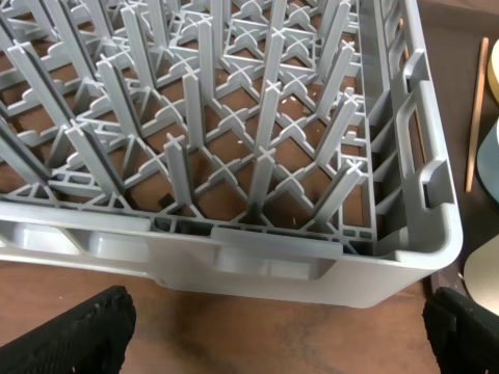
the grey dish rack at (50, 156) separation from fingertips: 24 cm
